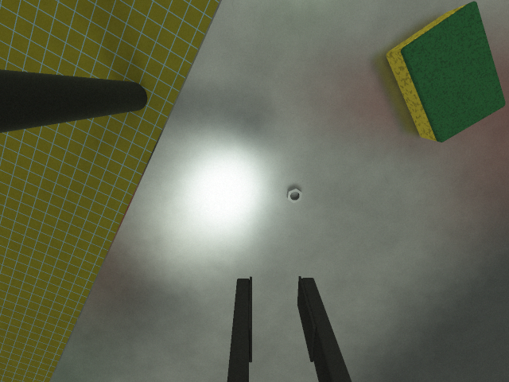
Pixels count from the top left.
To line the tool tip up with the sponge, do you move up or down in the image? Up.
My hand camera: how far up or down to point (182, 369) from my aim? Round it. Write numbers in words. Thirty-one centimetres down.
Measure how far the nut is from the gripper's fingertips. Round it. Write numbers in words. Nineteen centimetres.
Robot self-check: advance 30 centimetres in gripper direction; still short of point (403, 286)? No.
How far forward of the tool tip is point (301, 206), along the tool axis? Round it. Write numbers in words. Nineteen centimetres.
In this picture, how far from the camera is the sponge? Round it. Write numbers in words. Twenty-three centimetres.
